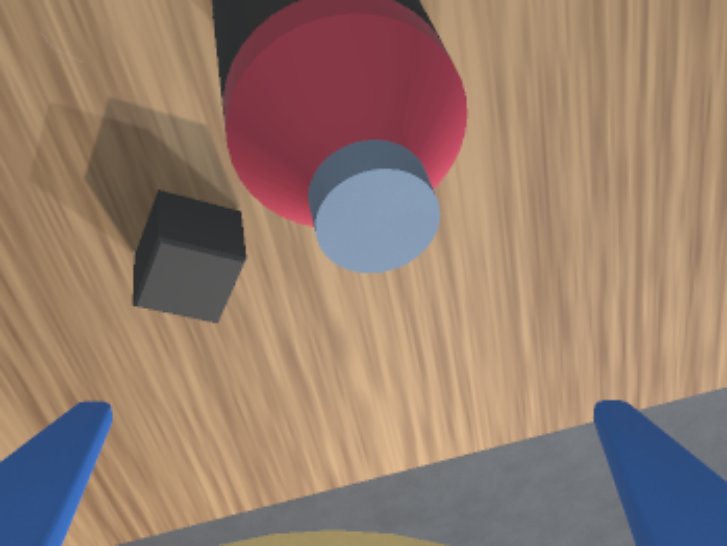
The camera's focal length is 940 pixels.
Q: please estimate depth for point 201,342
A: approx. 42.8 centimetres
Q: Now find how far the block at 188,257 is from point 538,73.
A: approx. 15.5 centimetres
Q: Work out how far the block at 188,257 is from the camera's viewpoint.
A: approx. 35.4 centimetres
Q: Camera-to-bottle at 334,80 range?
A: approx. 23.0 centimetres
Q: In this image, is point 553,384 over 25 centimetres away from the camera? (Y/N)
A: Y
